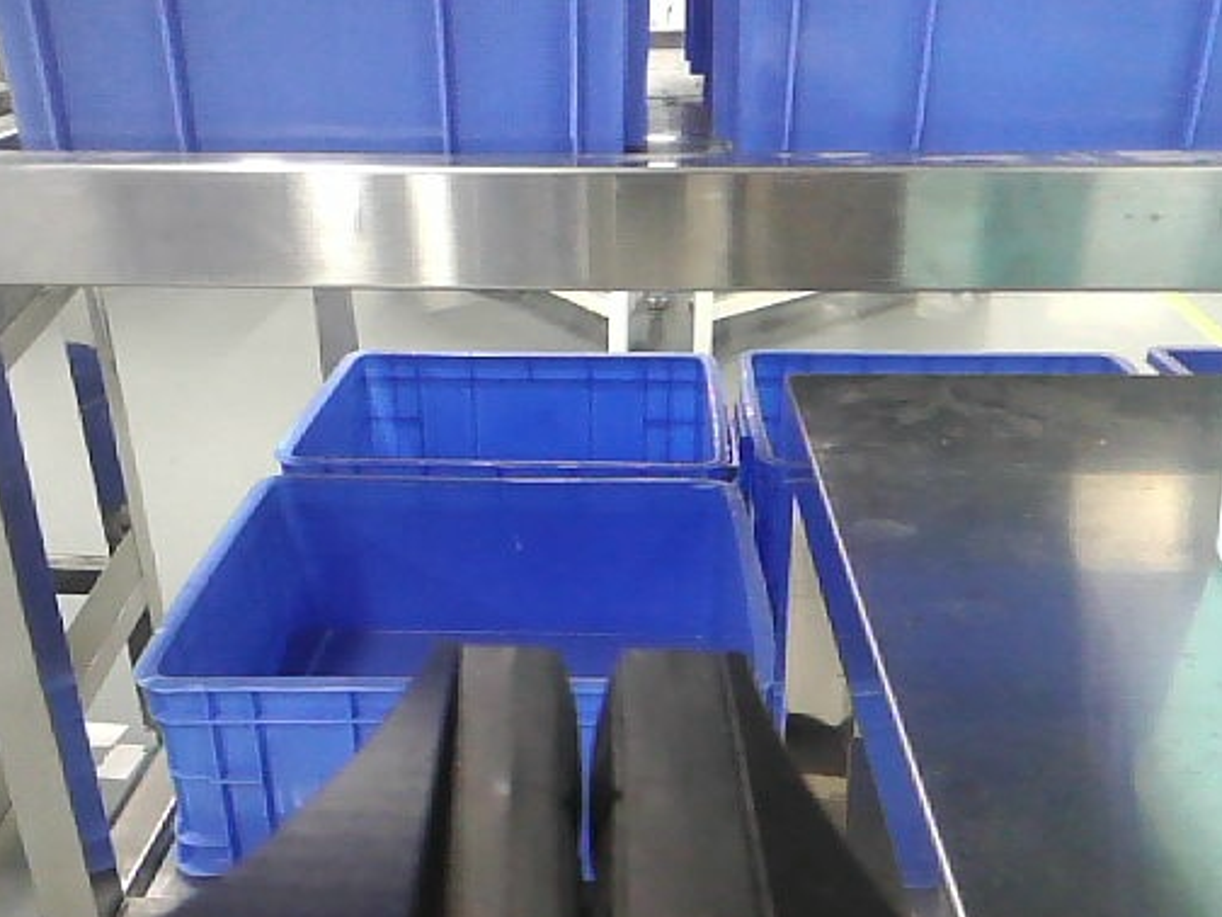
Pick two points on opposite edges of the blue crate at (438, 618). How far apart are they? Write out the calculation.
Physical size ≈ 48.4 cm
Opposite edges: (150, 705), (747, 526)
Size in the image = √((747 − 150)² + (705 − 526)²) = 623 px
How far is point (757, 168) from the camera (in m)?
0.56
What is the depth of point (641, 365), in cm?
141.5
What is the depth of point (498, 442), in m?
1.41
